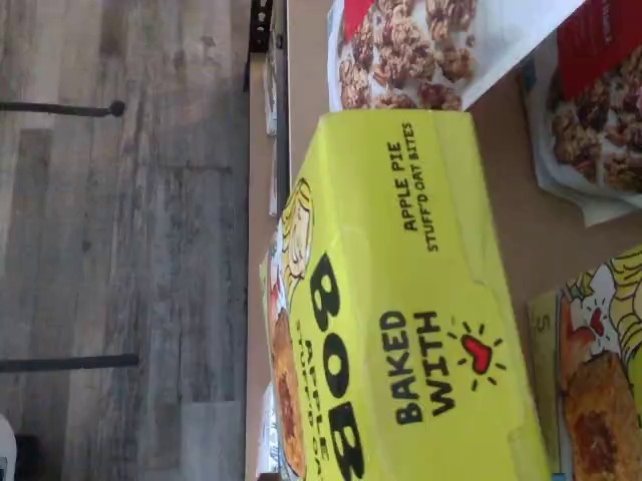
Estimate depth: the surface at (159, 131). Report lengths in millimetres. 1139 mm
Report the depth value at the surface at (48, 203). Report lengths in millimetres. 1056 mm
Let me know the depth of the surface at (116, 97). Report lengths in millimetres. 1149 mm
Find which of the surface at (37, 69) and the surface at (312, 250) lies farther from the camera. the surface at (37, 69)
If I'm looking through this camera, how far away is the surface at (472, 92)? Report lengths in millimetres. 258 mm
Estimate how far from the lens the surface at (468, 157) is. Report lengths in millimetres. 181 mm
